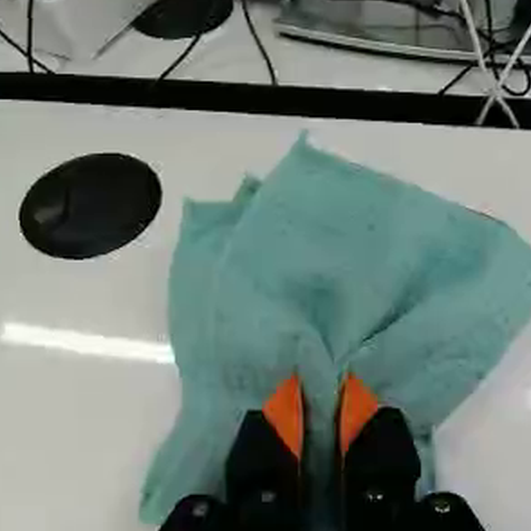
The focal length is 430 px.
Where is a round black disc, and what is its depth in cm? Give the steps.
Pixel: (98, 199)
Opposite edges: (27, 237), (155, 173)
Apparent size = √((155 - 27)² + (237 - 173)²) = 143 px
Physical size ≈ 8.8 cm
Distance from the camera = focal length · physical size / apparent size = 430 · 8.8 / 143 = 26.5 cm
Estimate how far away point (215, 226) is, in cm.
23.4
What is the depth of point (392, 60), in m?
0.33
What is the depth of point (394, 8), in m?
0.35
